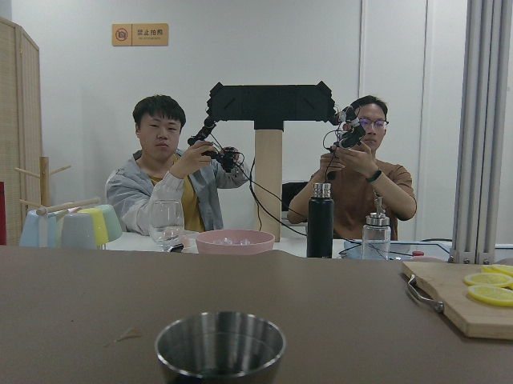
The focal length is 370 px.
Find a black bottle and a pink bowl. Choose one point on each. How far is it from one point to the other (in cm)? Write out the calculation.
Black bottle: pixel (319, 230), depth ≈ 100.6 cm
Pink bowl: pixel (250, 235), depth ≈ 98.9 cm
Gap in the image plane ≈ 18.6 cm
Depth gap = 100.6 - 98.9 = 1.7 cm
Straight-line distance = sqrt(gap in the image plane^2 + depth gap^2) = sqrt(18.6^2 + 1.7^2) = 18.7 cm
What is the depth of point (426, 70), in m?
2.463
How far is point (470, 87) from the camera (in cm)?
63.1
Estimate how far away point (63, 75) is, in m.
2.543
